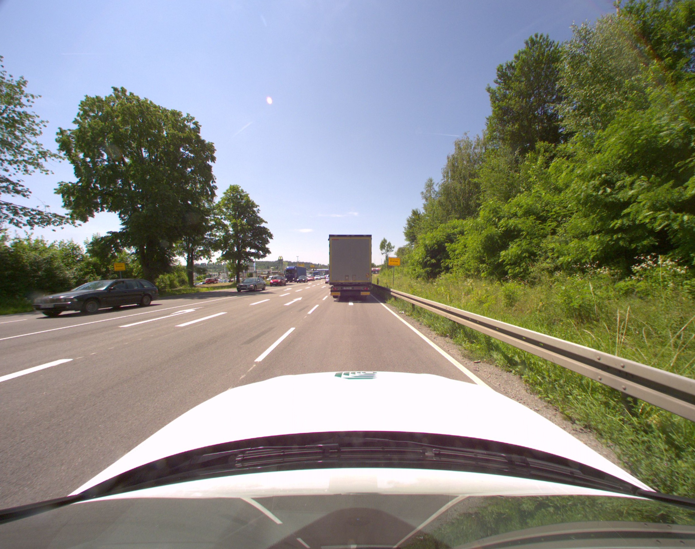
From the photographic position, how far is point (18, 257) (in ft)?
56.7

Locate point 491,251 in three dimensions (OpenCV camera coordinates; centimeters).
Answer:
(682, -106, 1271)

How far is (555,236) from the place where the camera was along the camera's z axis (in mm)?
9340

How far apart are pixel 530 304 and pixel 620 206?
337 centimetres

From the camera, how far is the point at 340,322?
28.3 ft

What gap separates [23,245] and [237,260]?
99.1 ft

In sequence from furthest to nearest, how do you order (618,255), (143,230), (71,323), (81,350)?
(143,230)
(71,323)
(618,255)
(81,350)

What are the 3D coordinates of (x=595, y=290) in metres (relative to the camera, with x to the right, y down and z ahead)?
(6.12, 0.44, 6.55)

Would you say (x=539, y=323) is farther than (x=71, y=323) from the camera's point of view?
No

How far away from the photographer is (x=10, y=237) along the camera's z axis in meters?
17.3

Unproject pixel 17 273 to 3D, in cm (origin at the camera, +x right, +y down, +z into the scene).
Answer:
(-2160, 4, 1677)

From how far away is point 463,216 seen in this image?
26.3 m

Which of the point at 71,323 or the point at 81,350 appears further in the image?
the point at 71,323

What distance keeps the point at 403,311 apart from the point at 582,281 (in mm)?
5927

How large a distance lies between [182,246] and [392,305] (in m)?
38.7

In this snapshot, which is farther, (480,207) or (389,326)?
(480,207)

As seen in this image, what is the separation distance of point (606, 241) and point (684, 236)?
137 cm

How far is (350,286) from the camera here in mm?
18629

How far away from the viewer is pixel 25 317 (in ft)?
36.1

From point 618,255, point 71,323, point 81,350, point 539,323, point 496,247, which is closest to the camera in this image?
point 81,350

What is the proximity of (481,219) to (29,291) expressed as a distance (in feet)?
93.6

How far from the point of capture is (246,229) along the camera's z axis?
4329 centimetres

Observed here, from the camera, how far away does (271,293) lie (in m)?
22.9
